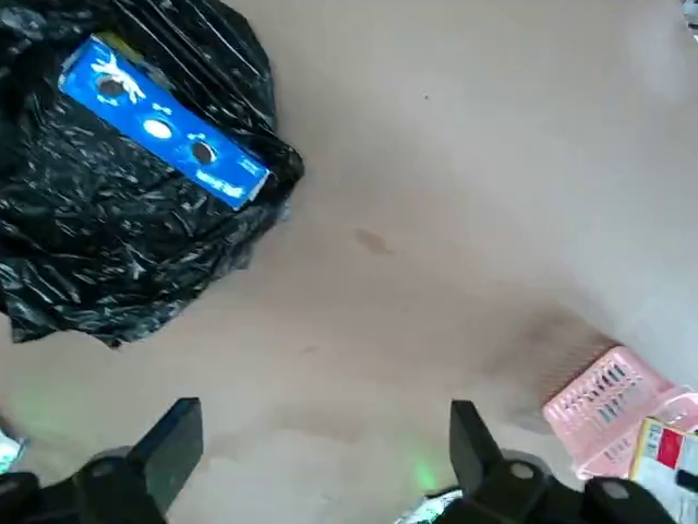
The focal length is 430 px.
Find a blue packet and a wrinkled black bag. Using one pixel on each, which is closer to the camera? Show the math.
Blue packet: pixel (98, 76), depth ≈ 33.5 cm
Wrinkled black bag: pixel (112, 240), depth ≈ 46.8 cm
Depths: 33.5 < 46.8
Closer to the camera: blue packet
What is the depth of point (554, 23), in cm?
47.1
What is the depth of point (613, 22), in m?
0.489
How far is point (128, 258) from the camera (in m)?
0.480
